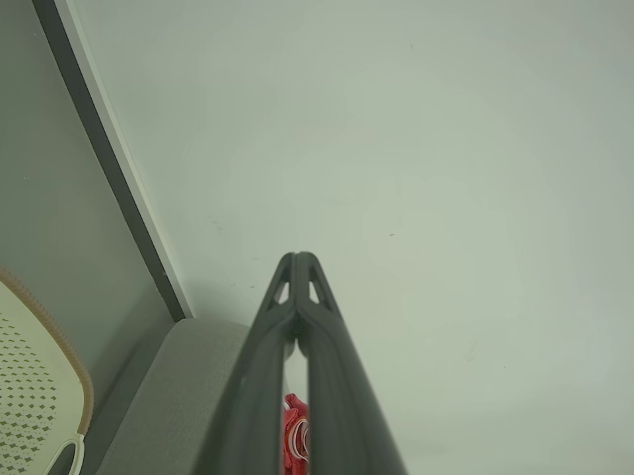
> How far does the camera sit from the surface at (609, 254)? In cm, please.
66
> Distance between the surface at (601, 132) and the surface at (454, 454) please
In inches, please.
36
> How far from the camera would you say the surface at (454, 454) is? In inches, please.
37
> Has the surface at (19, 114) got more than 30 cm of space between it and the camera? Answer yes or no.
Yes
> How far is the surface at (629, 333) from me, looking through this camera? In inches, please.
29
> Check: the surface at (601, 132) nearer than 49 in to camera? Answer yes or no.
Yes
